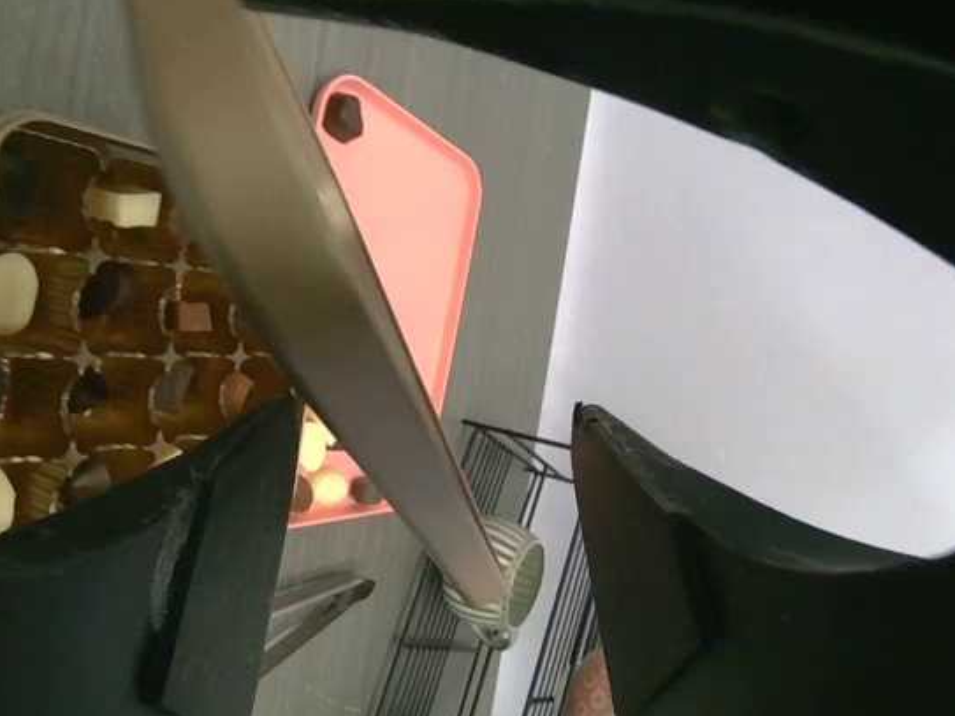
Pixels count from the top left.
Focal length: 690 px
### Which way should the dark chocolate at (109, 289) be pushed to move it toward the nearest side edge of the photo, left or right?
left

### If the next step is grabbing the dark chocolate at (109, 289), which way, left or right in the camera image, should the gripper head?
left

